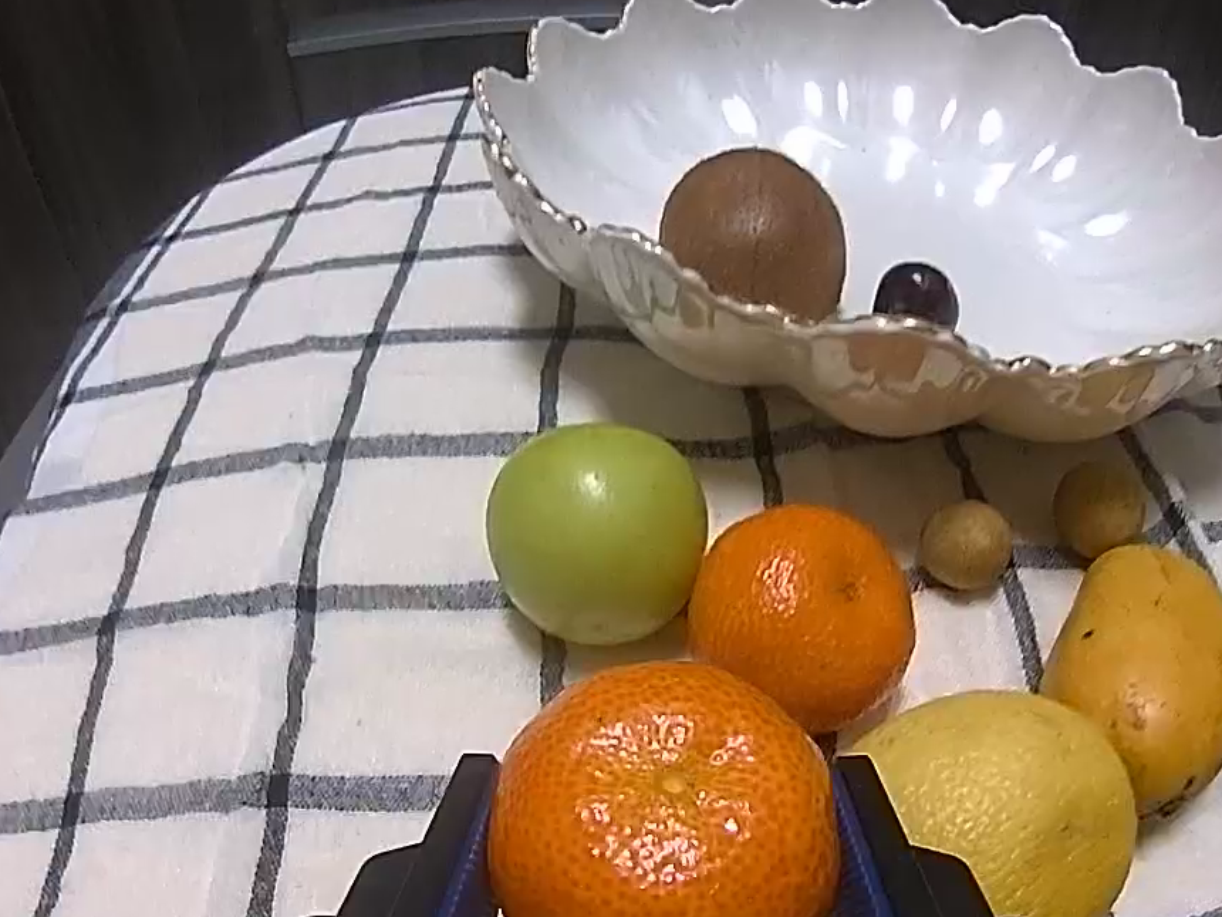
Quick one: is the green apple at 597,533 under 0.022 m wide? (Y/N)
N.
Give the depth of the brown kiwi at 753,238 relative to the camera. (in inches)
8.9 in, roughly.
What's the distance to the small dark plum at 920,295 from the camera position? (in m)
About 0.244 m.
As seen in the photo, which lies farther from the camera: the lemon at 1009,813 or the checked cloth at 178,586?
The checked cloth is deeper.
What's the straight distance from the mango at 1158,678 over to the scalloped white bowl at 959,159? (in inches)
That's roughly 10.9 in.
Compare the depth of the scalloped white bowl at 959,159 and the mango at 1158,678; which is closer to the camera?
The mango, I think.
